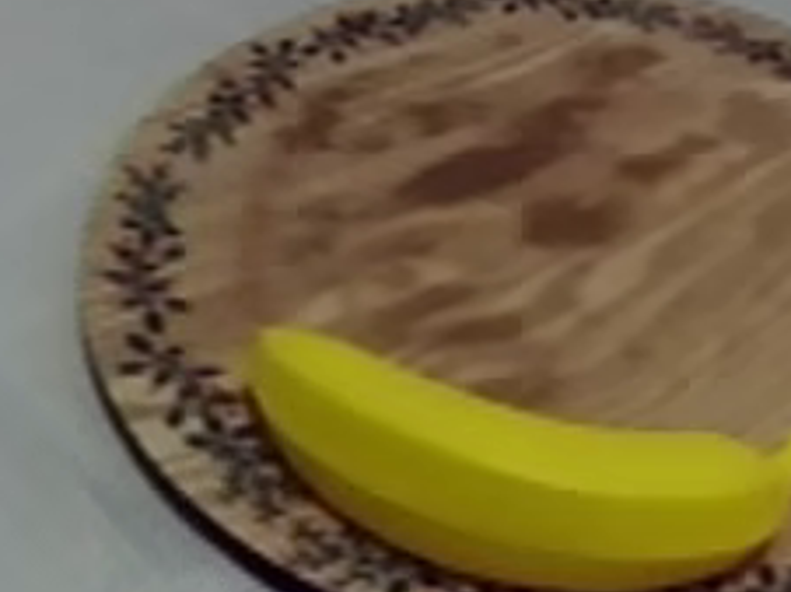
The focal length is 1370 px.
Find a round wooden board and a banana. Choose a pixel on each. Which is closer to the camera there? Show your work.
Round wooden board: at (561, 183), depth ≈ 43.2 cm
Banana: at (544, 502), depth ≈ 29.6 cm
Comparison: 29.6 < 43.2
Answer: banana
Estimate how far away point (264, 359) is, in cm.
33.5
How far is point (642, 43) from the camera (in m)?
0.482
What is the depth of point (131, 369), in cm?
35.9
